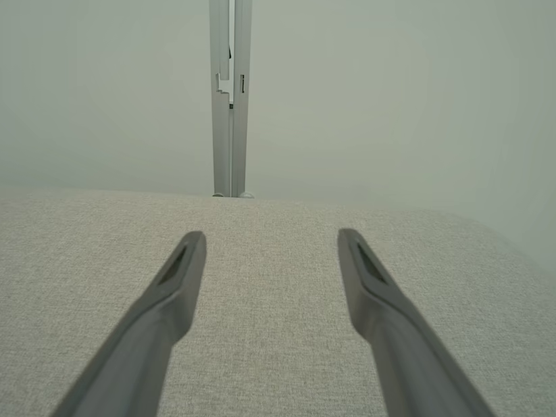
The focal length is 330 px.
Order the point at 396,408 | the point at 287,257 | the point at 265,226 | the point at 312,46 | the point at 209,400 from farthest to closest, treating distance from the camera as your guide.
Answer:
1. the point at 312,46
2. the point at 265,226
3. the point at 287,257
4. the point at 209,400
5. the point at 396,408

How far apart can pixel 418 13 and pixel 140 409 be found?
745 millimetres

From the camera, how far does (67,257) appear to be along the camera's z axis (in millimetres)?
309

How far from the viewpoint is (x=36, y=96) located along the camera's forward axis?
683 mm

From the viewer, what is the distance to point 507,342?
280 millimetres

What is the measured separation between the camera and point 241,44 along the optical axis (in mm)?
654

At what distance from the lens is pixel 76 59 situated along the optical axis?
2.140 feet

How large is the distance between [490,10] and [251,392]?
0.745 m

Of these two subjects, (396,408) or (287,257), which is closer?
(396,408)

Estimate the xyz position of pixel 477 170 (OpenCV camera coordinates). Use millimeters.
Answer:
(438, -83, 752)

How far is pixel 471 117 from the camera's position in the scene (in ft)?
2.304

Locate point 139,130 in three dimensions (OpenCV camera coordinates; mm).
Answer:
(-304, -172, 718)

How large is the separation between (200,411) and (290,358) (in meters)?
0.071

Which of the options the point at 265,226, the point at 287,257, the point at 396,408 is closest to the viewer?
the point at 396,408

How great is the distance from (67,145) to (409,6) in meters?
0.764

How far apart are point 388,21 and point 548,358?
0.591m

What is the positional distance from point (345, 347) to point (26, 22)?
2.667ft

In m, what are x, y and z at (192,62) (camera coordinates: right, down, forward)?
(-0.170, -0.292, 0.660)

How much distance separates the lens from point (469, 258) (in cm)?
39.5

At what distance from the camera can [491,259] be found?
0.401 metres

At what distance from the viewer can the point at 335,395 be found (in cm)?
21.9

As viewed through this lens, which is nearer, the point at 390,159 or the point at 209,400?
the point at 209,400

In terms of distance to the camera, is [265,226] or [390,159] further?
[390,159]
